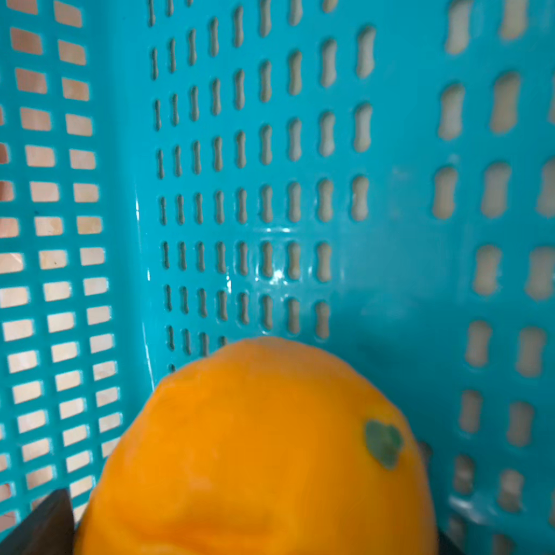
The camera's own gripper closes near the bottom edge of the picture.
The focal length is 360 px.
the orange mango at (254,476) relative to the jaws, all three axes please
right 3 millimetres; up 36 millimetres; back 19 millimetres
